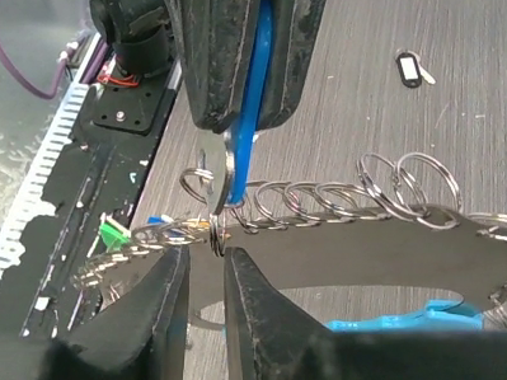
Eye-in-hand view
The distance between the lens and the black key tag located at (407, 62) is 576mm.
